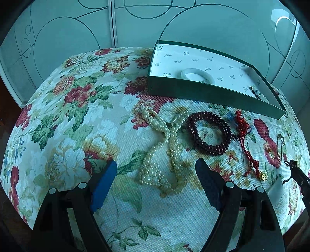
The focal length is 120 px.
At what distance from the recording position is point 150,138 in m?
0.140

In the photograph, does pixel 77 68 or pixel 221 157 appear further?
pixel 77 68

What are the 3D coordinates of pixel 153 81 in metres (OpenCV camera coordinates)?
(-0.004, -0.067, 0.154)

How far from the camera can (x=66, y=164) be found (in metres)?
0.113

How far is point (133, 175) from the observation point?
11.5 centimetres

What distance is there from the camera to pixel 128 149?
0.130 meters

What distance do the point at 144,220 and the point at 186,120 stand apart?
130 mm

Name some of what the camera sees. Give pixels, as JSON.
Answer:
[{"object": "dark red bead bracelet", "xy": [210, 134]}, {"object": "pearl necklace", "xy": [164, 147]}, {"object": "white bangle", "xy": [198, 72]}]

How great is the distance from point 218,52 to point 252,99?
0.210 metres

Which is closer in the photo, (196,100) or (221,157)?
(221,157)

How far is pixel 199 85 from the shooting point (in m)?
0.151

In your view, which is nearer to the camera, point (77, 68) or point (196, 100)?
point (196, 100)

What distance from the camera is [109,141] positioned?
13.4 cm

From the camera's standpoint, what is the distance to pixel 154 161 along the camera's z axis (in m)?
0.124

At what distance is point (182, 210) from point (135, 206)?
0.154ft

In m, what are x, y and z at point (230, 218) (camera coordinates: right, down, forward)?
(0.039, 0.047, 0.040)

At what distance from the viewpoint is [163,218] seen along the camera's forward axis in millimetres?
92

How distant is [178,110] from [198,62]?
7.69 inches
